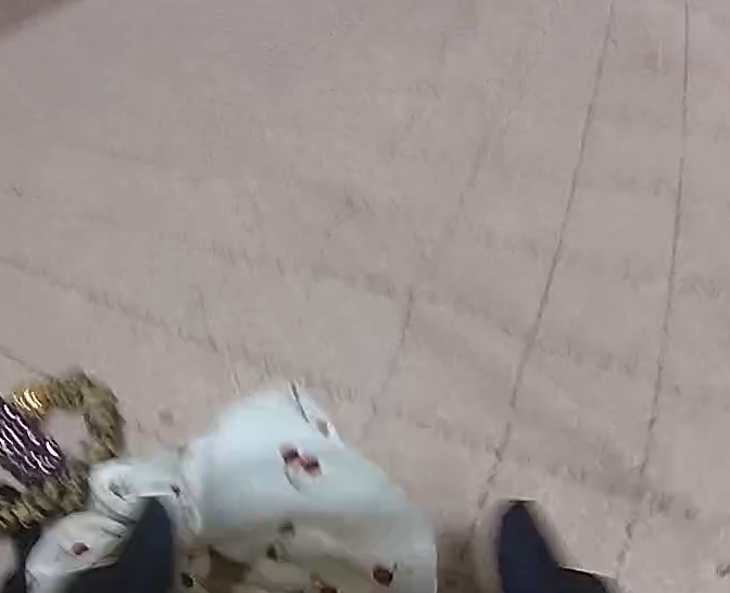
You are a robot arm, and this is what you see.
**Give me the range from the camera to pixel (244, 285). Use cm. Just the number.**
22

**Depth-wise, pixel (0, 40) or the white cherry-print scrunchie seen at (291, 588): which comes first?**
white cherry-print scrunchie seen at (291, 588)

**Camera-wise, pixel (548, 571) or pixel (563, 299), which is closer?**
pixel (548, 571)

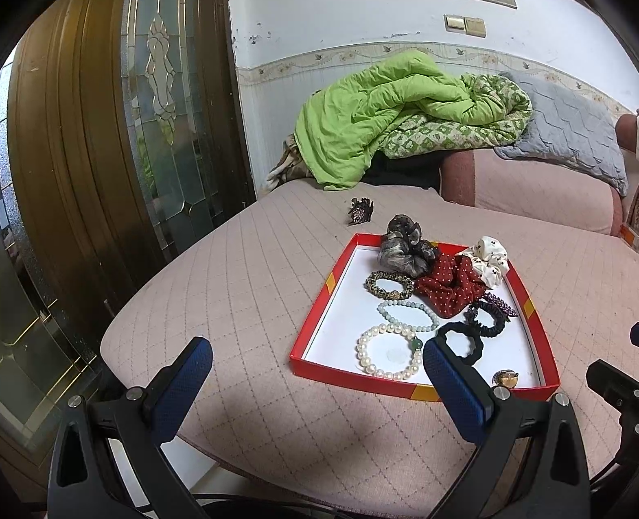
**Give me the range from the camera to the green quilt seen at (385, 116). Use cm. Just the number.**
69

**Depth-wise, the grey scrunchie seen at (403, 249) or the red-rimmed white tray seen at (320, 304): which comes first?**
red-rimmed white tray

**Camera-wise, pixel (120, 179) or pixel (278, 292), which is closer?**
pixel (278, 292)

